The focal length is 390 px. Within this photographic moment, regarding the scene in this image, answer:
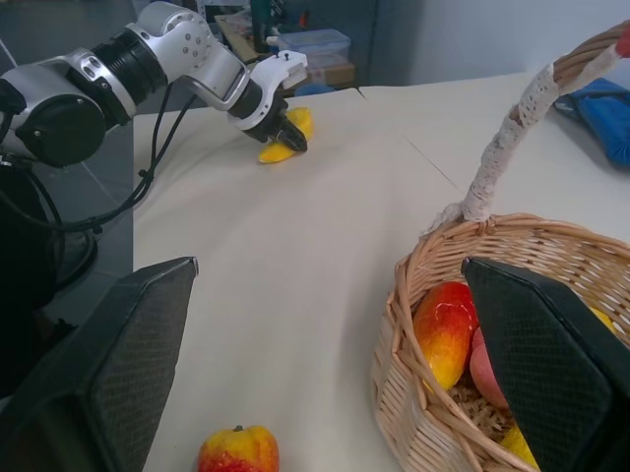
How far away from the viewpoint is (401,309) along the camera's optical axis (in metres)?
0.211

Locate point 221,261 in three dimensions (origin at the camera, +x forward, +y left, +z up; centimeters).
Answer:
(37.6, 8.5, -2.5)

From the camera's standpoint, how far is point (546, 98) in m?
0.200

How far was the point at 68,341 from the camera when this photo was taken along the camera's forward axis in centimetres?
6.0

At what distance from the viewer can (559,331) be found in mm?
65

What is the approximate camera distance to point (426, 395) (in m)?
0.186

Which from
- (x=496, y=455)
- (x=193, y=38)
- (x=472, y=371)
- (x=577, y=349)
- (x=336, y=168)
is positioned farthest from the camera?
(x=336, y=168)

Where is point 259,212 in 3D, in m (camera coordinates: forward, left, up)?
(0.433, 0.056, 0.025)

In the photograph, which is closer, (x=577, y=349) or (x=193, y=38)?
(x=577, y=349)

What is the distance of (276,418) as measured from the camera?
10.46 inches

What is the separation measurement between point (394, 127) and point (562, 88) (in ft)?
1.299

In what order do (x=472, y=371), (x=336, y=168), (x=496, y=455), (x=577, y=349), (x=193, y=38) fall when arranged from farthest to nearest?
(x=336, y=168) > (x=193, y=38) > (x=472, y=371) > (x=496, y=455) > (x=577, y=349)

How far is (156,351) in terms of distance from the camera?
0.074 metres

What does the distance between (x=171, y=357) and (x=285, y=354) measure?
228mm

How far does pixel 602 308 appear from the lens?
0.957 ft

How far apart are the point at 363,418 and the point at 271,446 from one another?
0.074 metres

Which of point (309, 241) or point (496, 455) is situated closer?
point (496, 455)

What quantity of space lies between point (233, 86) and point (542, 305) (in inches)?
15.28

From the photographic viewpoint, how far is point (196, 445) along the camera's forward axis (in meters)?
0.249

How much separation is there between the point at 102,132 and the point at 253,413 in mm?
251

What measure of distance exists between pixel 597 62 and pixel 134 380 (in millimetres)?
223

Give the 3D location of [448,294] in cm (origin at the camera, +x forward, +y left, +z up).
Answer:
(27.2, -9.7, -4.1)

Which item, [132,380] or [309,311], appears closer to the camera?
[132,380]
